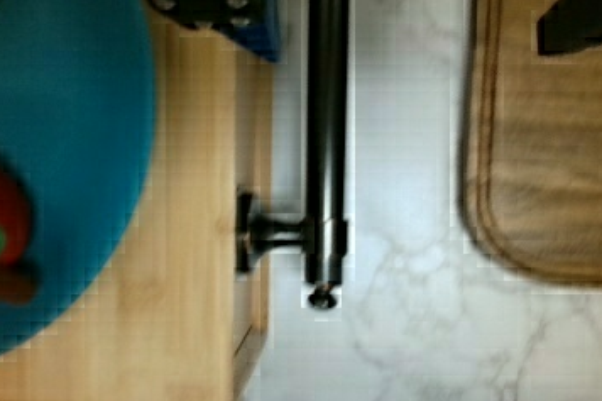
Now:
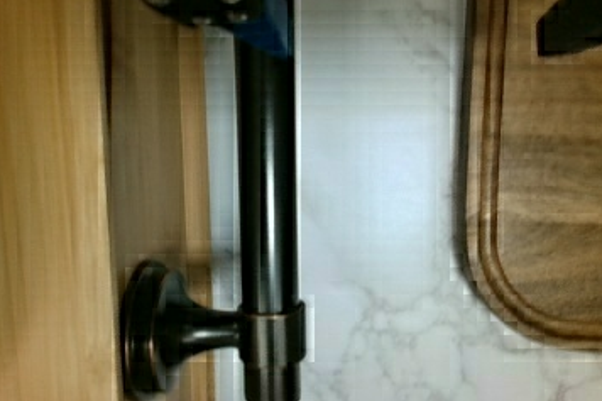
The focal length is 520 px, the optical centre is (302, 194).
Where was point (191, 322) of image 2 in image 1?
[273, 226]
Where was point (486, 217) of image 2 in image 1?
[482, 181]
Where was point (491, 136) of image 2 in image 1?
[486, 120]
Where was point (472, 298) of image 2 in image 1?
[471, 246]
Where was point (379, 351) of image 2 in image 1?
[398, 286]
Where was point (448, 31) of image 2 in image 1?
[457, 43]
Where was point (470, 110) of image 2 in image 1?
[471, 101]
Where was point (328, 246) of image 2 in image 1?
[361, 203]
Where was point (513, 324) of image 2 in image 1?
[502, 262]
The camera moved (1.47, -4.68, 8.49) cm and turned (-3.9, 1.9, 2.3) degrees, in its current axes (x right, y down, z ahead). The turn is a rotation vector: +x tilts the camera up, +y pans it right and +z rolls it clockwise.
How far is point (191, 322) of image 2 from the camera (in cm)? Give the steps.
Match in image 1: (273, 226)
Lens distortion: small
Without the rotation = (273, 226) rotated by (3.9, -1.9, -2.3) degrees = (256, 192)
Shift in y = 192 - 322 = -130 px
Pixels from centre = 192 - 194 = -2 px
Depth = (focal length * move down - pixels from centre * move ahead) / shift = (520 * (-4.68) - (-2) * 8.49) / (-130) = (-2433.6 - (-16.98)) / (-130) = -2416.62 / (-130) = 18.6 cm
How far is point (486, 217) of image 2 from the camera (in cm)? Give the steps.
Match in image 1: (482, 181)
Lens distortion: small
Without the rotation = (482, 181) rotated by (3.9, -1.9, -2.3) degrees = (462, 139)
Shift in y = 139 - 217 = -78 px
Pixels from centre = 139 - 194 = -55 px
Depth = (focal length * move down - pixels from centre * move ahead) / shift = (520 * (-4.68) - (-55) * 8.49) / (-78) = (-2433.6 - (-466.95)) / (-78) = -1966.65 / (-78) = 25.2 cm
